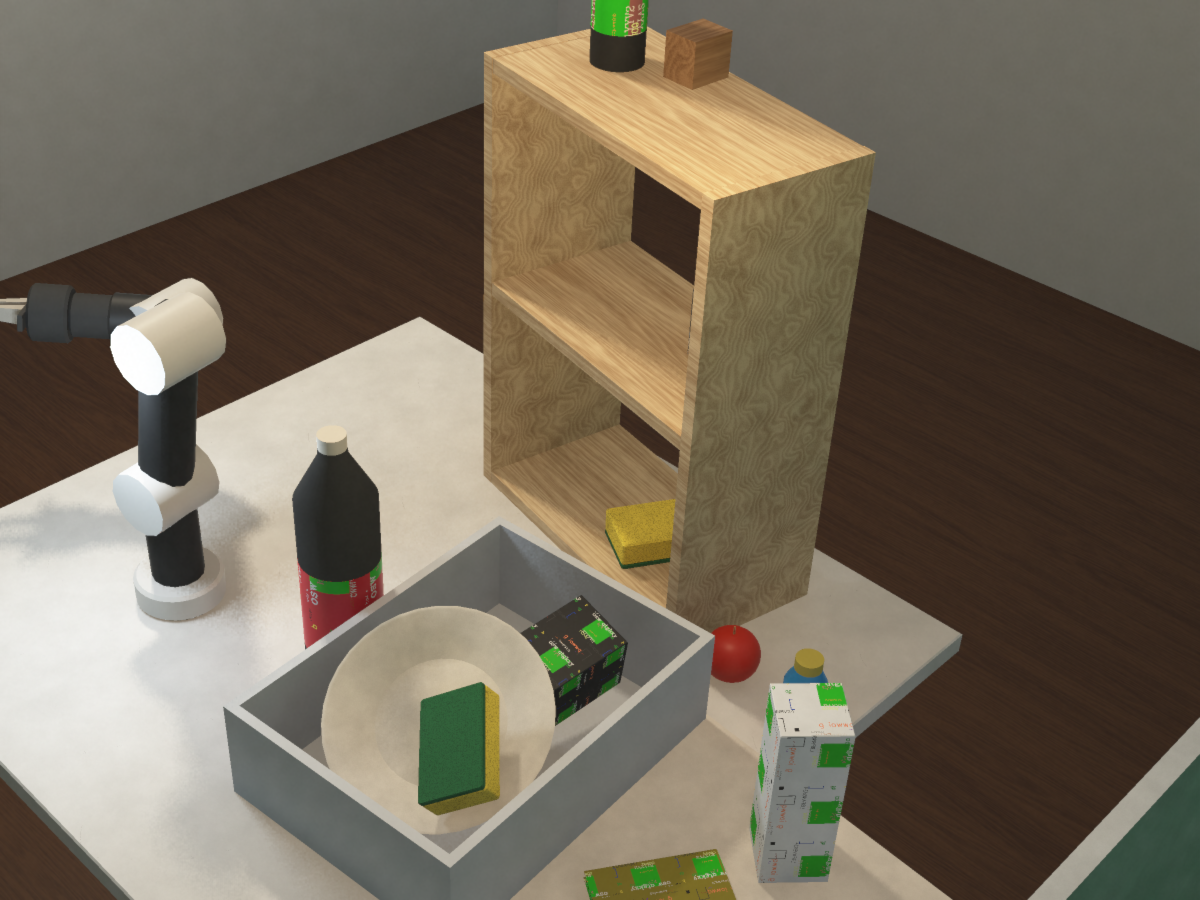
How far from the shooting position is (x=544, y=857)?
155.7 cm

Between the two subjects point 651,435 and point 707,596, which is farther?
point 651,435

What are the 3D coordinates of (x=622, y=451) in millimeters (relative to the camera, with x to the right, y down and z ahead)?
(29, 2, 2105)

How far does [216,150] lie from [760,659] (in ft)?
9.077

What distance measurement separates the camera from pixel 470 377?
226.3 centimetres

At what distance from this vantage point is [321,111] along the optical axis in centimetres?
428.9

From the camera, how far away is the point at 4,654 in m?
1.775

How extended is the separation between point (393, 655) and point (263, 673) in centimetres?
22.8

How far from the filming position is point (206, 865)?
5.093ft

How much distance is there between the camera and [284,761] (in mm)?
1526

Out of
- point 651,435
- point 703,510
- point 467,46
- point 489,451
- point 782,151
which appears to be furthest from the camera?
point 467,46

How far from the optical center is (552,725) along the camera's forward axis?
1558mm

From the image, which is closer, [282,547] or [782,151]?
[782,151]

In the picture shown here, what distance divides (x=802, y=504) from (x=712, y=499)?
0.149m

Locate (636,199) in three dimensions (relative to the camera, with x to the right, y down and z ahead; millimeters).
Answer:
(97, -664, 4270)

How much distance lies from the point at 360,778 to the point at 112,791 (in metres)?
0.270

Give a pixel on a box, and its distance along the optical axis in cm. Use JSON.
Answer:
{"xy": [800, 781], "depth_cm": 148.0}

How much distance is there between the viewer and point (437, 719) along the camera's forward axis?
5.071 feet

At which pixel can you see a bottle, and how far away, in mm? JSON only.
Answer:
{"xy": [336, 537], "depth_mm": 1627}
